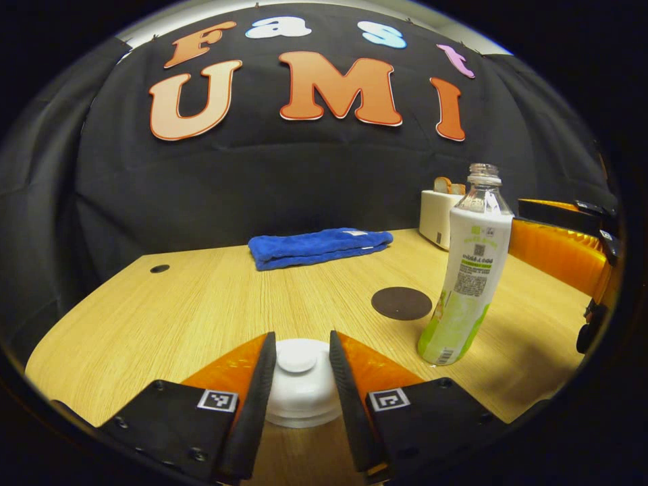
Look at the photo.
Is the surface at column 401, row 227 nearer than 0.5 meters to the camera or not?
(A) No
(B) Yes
(A)
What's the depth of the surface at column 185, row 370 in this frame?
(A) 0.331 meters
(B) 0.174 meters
(B)
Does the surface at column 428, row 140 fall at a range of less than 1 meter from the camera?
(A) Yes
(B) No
(A)
